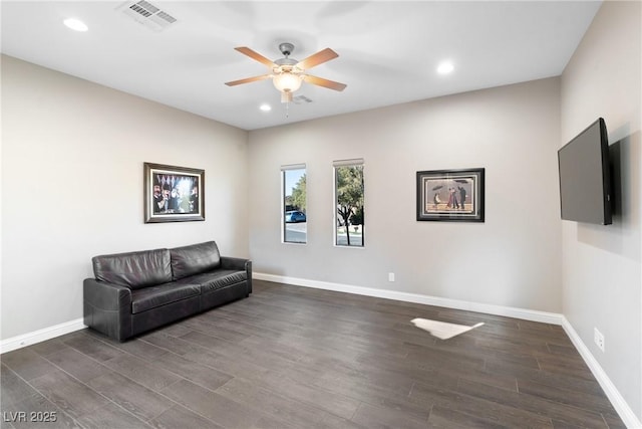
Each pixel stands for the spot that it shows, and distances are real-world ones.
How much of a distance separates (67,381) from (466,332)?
12.6 ft

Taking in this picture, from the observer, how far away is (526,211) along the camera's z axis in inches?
148

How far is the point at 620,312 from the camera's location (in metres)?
2.09

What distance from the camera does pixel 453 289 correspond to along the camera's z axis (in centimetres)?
420

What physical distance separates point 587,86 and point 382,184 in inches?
100

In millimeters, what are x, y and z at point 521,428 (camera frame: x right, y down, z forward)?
(1283, 1369, 1931)

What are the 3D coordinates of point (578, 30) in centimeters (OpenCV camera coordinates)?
(227, -162, 266)

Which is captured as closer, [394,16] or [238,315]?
[394,16]

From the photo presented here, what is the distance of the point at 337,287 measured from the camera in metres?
5.11

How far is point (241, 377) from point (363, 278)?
2739 mm

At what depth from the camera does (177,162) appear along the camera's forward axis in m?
4.72

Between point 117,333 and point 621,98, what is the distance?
15.8ft

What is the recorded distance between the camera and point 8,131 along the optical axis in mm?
3033

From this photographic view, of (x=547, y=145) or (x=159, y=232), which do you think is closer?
(x=547, y=145)

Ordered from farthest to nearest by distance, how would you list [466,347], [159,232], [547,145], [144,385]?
[159,232]
[547,145]
[466,347]
[144,385]

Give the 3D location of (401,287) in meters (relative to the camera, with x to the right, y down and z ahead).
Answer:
(1.23, 1.11, 4.58)

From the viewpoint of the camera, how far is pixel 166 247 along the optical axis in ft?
15.1

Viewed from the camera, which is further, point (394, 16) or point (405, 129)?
point (405, 129)

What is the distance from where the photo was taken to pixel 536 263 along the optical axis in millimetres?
3723

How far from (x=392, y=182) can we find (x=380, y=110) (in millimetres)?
1154

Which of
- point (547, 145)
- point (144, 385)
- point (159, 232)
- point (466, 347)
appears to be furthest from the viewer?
point (159, 232)

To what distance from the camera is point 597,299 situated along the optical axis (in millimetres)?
2512

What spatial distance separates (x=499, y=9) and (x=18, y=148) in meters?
4.67
